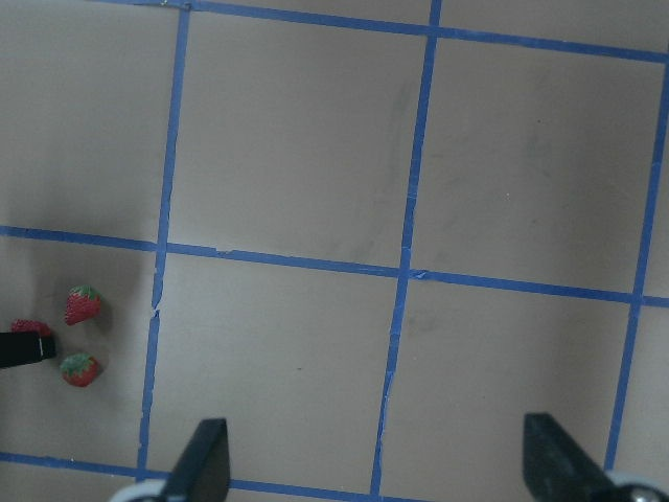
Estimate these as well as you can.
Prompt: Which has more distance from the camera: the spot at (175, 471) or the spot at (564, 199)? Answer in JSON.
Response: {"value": "spot at (564, 199)"}

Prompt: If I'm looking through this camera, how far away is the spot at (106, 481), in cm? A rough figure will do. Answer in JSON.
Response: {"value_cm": 50}

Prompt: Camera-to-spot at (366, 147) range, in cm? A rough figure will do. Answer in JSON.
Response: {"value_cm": 48}

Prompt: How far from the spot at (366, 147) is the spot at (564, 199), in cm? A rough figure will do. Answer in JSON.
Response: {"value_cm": 20}

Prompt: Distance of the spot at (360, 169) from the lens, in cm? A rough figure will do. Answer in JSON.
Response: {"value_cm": 48}

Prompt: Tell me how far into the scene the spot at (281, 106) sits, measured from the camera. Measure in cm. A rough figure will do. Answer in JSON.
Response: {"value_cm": 47}

